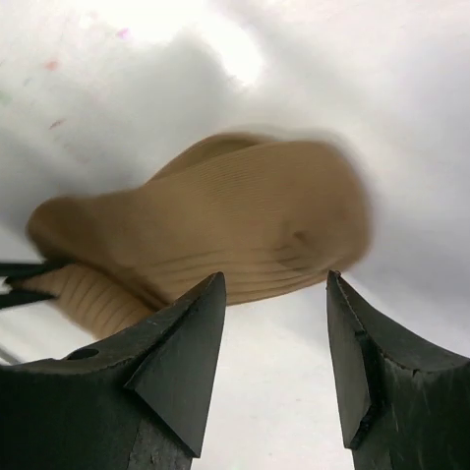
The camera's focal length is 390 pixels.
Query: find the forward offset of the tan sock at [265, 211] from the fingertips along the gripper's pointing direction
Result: 3.5 centimeters.
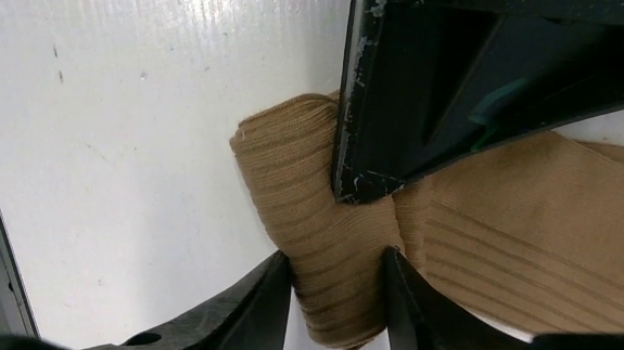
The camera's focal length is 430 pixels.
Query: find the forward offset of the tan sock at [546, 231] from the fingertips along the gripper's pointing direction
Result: 1.5 centimeters.
